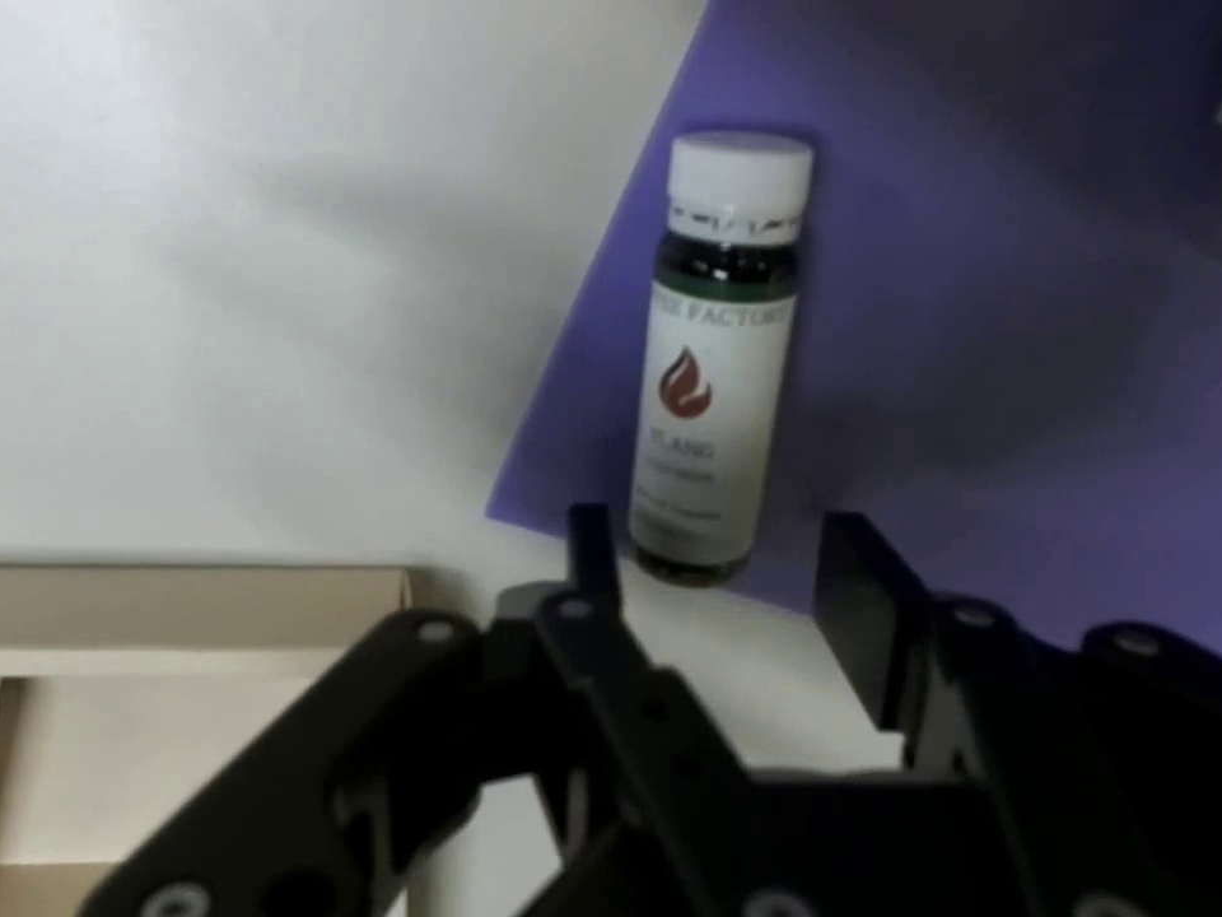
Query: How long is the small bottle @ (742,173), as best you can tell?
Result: 3.2 inches
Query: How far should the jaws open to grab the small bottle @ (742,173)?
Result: 0.9 inches
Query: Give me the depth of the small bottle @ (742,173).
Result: 5.7 inches
